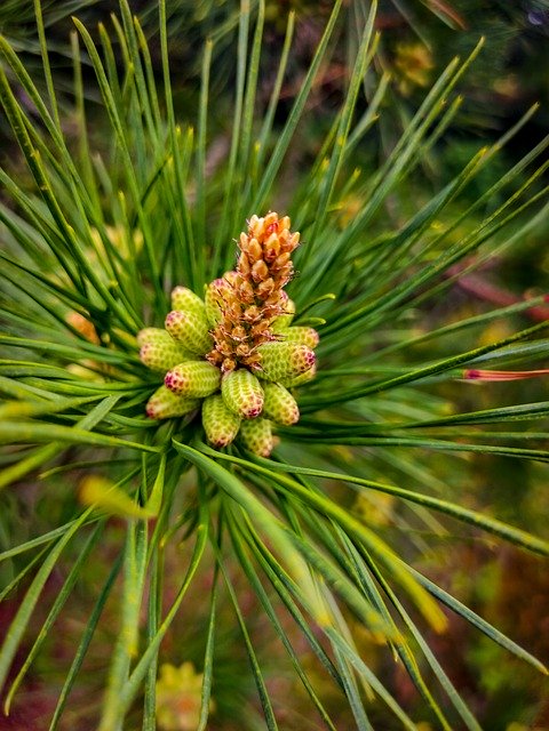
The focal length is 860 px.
**Measure the width of the male pine cone at pixel (236, 345) from the image.
[a] 15.6 cm
[b] 1.9 cm
[c] 7.7 cm
[d] 3.8 cm**
d

**What's the actual width across the green bud at pixel (284, 361)?**
0.8 cm.

**Work out how far the male pine cone at pixel (236, 345) is from the camera's viewpoint.
[a] 9.3 cm
[b] 38.4 cm
[c] 18.9 cm**
c

